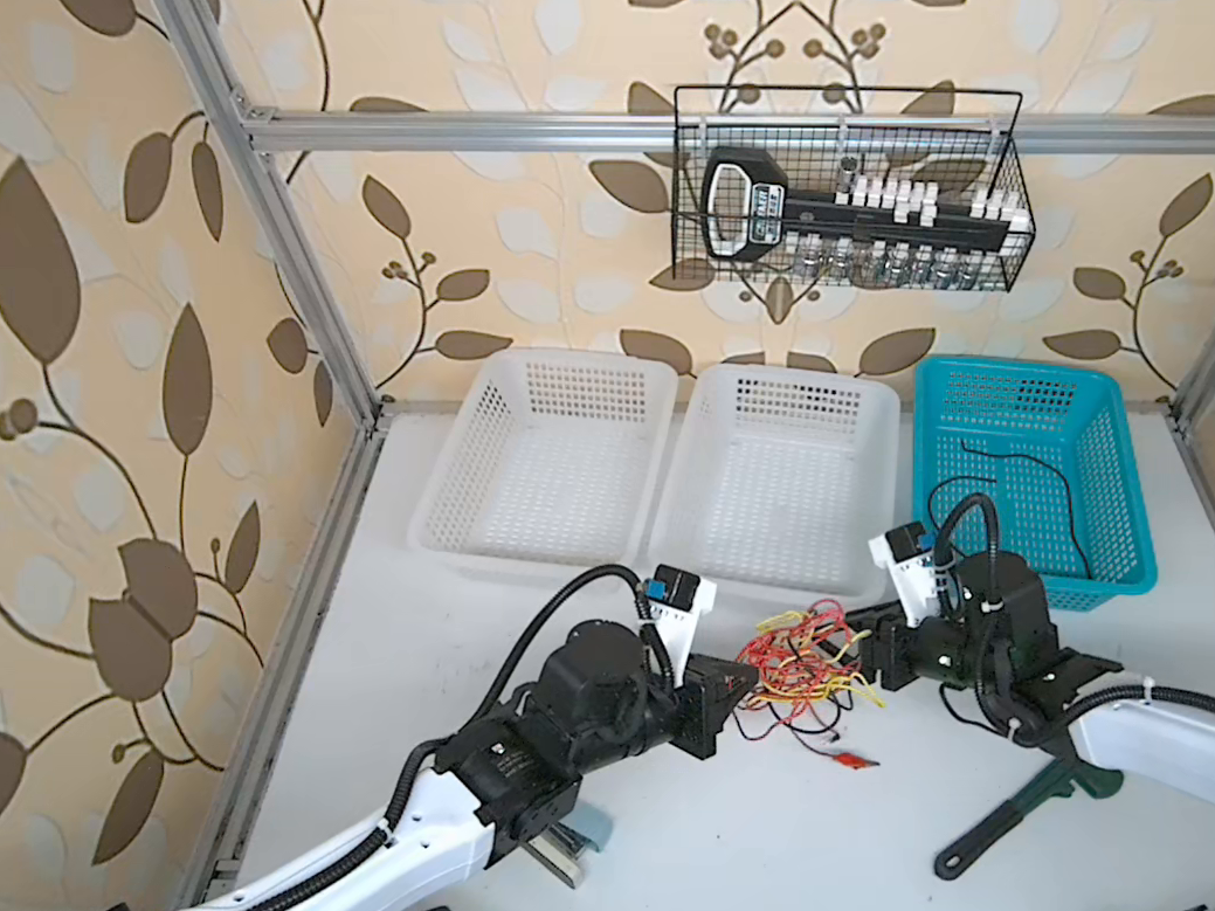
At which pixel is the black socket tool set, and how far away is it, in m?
(751, 209), 0.855 m
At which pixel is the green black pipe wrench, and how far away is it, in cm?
(948, 860), 83.2 cm
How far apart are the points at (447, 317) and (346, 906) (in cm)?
82.4
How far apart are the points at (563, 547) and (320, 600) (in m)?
0.299
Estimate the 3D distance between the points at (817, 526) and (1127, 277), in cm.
50.3
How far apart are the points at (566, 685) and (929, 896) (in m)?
0.463
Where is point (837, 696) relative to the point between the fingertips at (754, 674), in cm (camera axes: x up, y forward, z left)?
-1.5, -2.0, -7.1
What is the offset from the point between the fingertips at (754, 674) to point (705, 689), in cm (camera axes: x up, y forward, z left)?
1.0, -10.4, 4.2
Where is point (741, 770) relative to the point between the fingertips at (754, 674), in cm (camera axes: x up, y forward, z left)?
-12.8, 13.5, 0.9
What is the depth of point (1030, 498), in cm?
112.1
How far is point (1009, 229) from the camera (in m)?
0.843
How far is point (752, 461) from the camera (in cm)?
116.4
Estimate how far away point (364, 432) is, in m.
1.269
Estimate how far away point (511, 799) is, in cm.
56.1
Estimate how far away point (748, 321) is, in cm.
114.1
